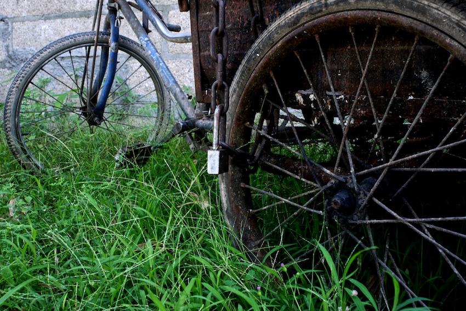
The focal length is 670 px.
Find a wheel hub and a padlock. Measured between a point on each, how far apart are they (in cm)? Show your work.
Wheel hub: at (347, 199), depth: about 97.2 cm
Padlock: at (216, 150), depth: about 105.7 cm
Gap in the image plane: about 20.6 cm
Depth gap = 105.7 - 97.2 = 8.5 cm
Distance = sqrt(gap in the image plane^2 + depth gap^2) = sqrt(20.6^2 + 8.5^2) = 22.3 cm
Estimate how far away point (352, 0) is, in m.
0.920
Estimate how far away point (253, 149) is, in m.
1.123
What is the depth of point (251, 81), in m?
1.060
